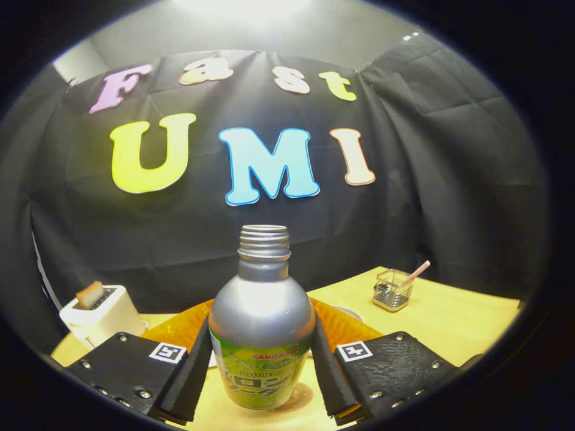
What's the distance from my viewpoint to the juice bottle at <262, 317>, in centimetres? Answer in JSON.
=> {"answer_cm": 8.5}
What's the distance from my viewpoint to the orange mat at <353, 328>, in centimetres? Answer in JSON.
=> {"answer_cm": 9.1}
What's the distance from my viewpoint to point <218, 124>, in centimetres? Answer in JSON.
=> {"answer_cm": 55.4}
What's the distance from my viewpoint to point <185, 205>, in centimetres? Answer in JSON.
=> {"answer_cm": 51.3}
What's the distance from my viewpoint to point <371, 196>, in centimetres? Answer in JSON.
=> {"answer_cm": 79.9}
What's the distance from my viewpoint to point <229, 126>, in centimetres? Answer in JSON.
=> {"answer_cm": 56.9}
